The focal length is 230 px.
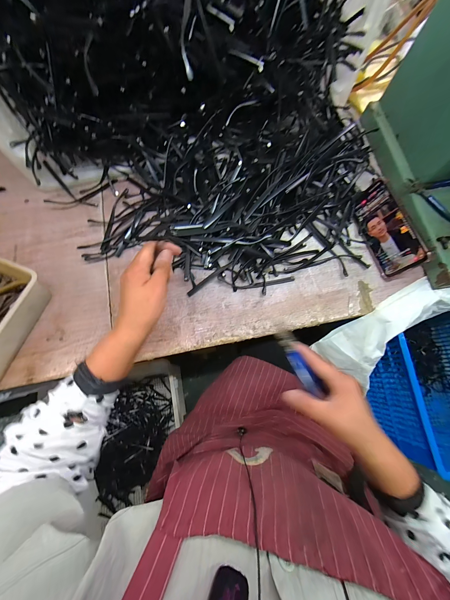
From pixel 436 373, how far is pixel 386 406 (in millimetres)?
496

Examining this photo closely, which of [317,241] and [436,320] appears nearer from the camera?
[317,241]

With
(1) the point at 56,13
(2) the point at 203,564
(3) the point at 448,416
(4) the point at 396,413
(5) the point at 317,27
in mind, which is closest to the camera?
(2) the point at 203,564

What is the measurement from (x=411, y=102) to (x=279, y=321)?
50.0 cm

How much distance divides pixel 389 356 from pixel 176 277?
31.84 inches

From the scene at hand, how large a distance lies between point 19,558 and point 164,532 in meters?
0.094

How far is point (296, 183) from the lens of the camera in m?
0.418

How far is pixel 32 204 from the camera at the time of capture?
0.458 meters

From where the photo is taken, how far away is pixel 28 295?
35.4 centimetres

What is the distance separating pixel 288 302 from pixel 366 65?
25.59 inches

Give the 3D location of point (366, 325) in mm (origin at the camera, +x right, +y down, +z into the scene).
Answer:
(254, 45, 421)

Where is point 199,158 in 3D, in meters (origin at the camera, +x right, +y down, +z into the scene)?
(-0.052, -0.287, 0.475)

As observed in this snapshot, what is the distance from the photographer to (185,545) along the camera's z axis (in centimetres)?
18.2

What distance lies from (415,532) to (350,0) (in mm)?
737

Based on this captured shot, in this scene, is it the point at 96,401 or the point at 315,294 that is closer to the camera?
the point at 96,401

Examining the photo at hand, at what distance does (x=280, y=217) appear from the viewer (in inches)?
17.54

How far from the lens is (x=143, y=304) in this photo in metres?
0.265

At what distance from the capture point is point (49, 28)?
31.1 cm

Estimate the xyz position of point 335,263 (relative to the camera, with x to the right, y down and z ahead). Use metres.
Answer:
(0.207, -0.068, 0.438)

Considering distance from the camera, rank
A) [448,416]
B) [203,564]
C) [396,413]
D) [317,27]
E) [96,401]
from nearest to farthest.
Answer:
1. [203,564]
2. [96,401]
3. [317,27]
4. [396,413]
5. [448,416]

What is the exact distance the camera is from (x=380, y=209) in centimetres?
41.7

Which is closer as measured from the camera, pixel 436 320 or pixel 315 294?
pixel 315 294

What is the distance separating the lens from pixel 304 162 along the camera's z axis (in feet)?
1.380
